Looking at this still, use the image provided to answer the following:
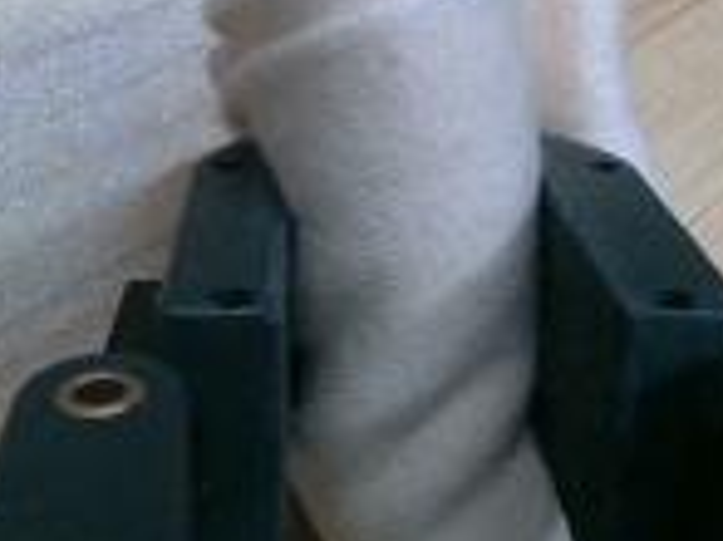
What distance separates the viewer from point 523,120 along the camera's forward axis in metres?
0.089

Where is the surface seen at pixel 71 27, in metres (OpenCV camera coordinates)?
(-0.033, -0.028, 0.119)

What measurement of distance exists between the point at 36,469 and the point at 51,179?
2.20 inches

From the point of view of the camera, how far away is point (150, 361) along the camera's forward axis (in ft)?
0.239

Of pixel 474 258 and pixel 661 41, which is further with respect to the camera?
pixel 661 41

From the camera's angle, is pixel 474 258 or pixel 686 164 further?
pixel 686 164

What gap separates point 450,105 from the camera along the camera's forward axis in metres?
0.083

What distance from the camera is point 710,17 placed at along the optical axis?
15.8 cm

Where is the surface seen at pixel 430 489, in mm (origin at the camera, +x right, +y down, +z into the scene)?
(5, 17, 88)

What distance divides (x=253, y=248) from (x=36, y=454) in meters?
0.024

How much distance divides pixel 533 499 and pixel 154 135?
5.8 centimetres

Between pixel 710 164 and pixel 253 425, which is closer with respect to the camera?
pixel 253 425

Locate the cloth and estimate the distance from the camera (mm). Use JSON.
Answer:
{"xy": [400, 46], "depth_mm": 81}

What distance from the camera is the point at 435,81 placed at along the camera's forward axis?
3.24 inches

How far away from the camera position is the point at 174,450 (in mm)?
65

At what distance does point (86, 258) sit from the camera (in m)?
0.112

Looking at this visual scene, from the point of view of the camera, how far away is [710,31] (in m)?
0.157

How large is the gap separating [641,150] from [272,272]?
5.3 centimetres
